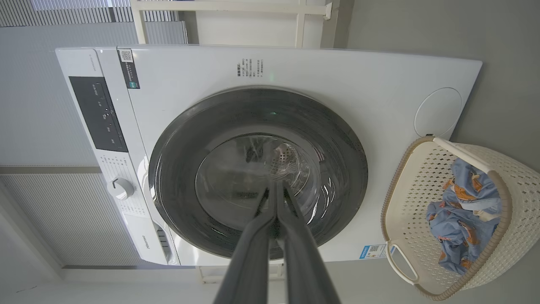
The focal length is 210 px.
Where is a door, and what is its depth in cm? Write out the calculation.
Pixel: (177, 168)
Edge pixels: (155, 183), (364, 154)
Apparent size = √((364 − 155)² + (183 − 154)²) = 211 px
Physical size ≈ 42.7 cm
Distance from the camera = focal length × physical size / apparent size = 210 × 42.7 / 211 = 42.5 cm
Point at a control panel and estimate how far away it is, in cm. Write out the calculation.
Pixel: (99, 114)
Edge pixels: (86, 76), (110, 151)
Apparent size = √((110 − 86)² + (151 − 76)²) = 79 px
Physical size ≈ 14.6 cm
Distance from the camera = focal length × physical size / apparent size = 210 × 14.6 / 79 = 38.8 cm
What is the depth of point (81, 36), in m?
1.030
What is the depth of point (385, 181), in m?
0.500
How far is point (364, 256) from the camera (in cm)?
63.4
